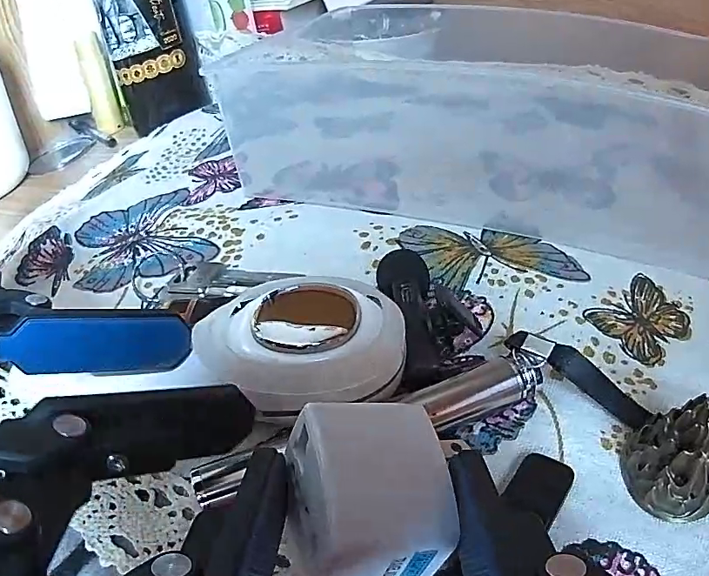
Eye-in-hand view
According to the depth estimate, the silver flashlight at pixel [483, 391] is 14.7 cm from the camera.
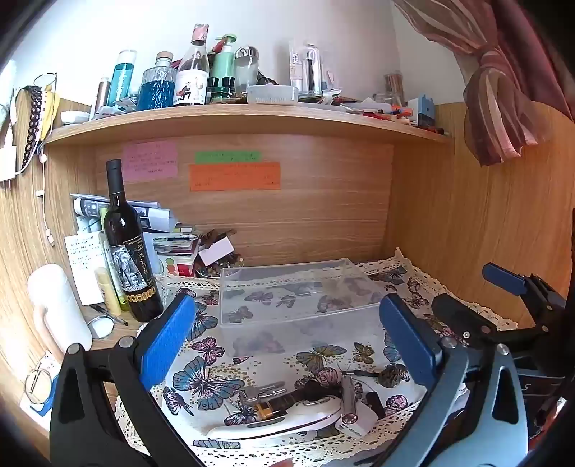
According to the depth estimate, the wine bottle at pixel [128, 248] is 28.2 cm from the camera.
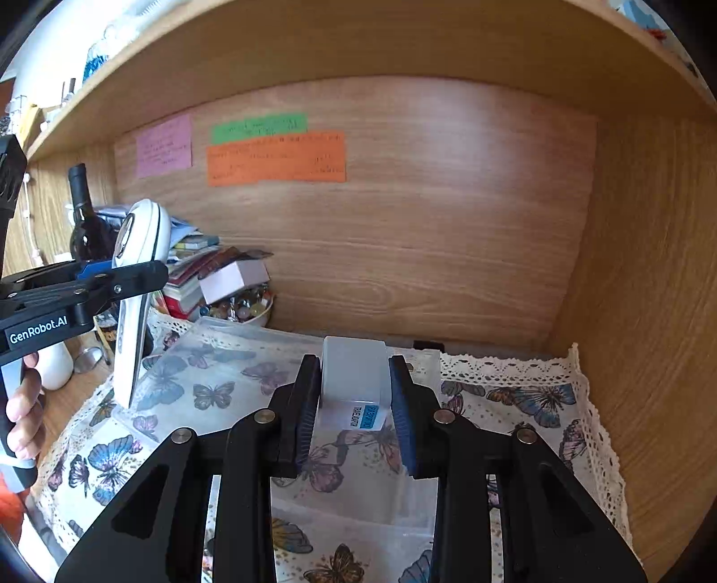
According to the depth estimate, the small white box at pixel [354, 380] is 10.7 cm from the camera.
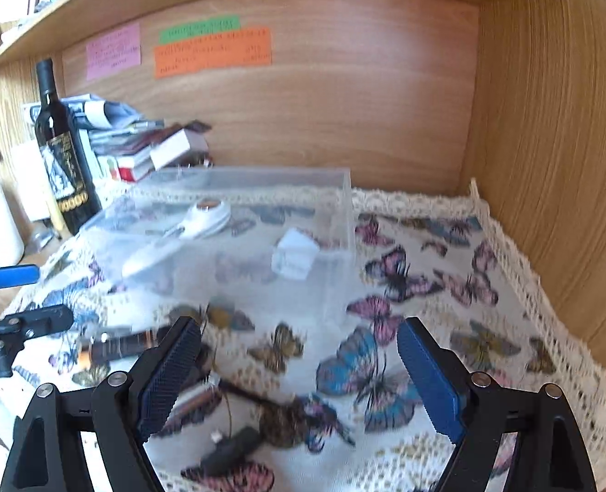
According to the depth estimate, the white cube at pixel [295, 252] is 19.1 cm from the camera.
